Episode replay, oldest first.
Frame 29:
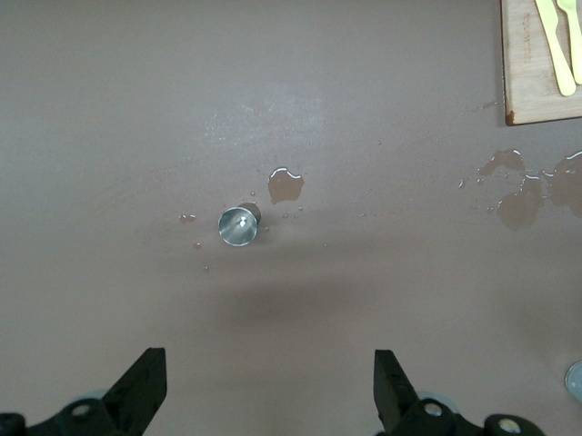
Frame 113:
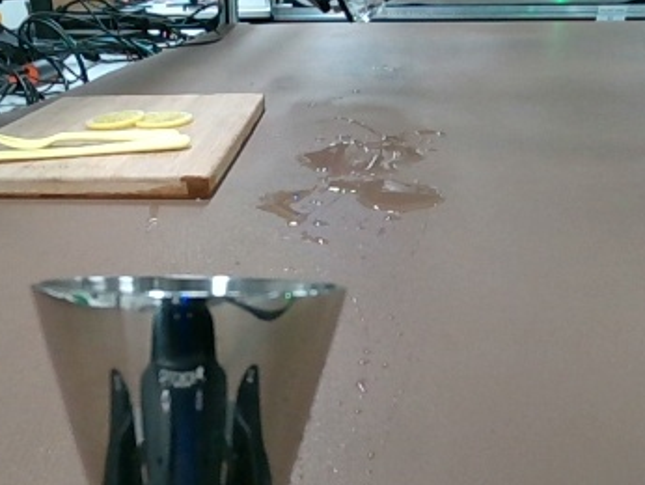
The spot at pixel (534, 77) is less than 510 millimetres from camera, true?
no
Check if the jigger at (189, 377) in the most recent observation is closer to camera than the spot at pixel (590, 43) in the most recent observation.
yes
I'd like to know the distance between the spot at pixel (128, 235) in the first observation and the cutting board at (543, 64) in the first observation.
669 millimetres
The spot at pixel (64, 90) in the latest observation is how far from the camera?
985 millimetres
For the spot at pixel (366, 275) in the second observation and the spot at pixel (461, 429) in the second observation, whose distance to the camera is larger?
the spot at pixel (366, 275) in the second observation
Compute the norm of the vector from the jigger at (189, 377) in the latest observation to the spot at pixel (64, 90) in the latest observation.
981 millimetres
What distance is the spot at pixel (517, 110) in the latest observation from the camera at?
801 millimetres
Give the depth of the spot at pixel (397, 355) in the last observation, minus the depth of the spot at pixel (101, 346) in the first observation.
-247 millimetres
